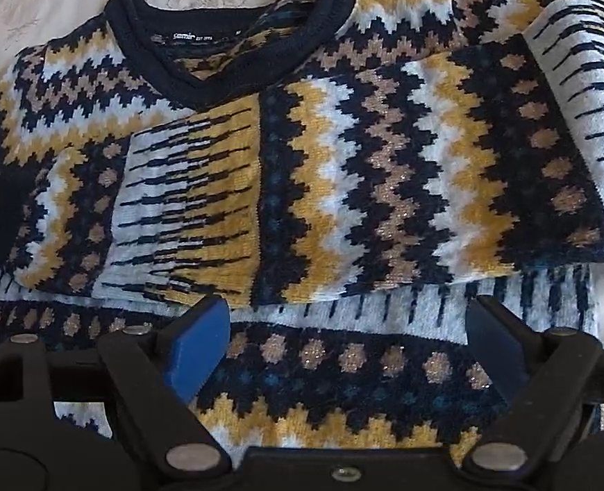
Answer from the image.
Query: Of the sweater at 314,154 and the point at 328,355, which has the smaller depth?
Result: the point at 328,355
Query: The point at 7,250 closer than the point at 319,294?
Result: no
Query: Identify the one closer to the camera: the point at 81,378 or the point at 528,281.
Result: the point at 81,378
